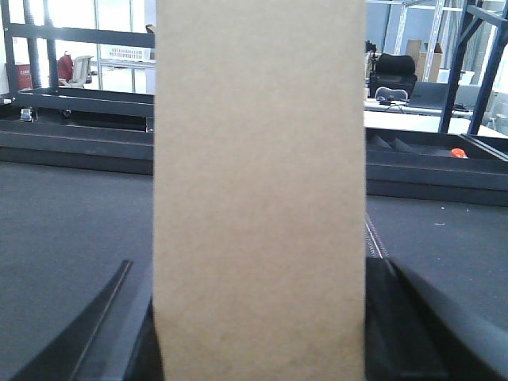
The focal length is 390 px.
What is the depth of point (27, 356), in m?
0.44
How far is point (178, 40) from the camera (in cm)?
9.0
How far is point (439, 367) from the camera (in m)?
0.07
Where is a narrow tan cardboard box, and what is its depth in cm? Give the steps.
Position in the image: (259, 171)
Edges: (155, 189), (363, 191)
Size in the image = sqrt((363 - 155)^2 + (191 - 189)^2) = 208 px
Physical size ≈ 4.8 cm
Distance = focal length * physical size / size in the image = 390 * 4.8 / 208 = 9.0 cm
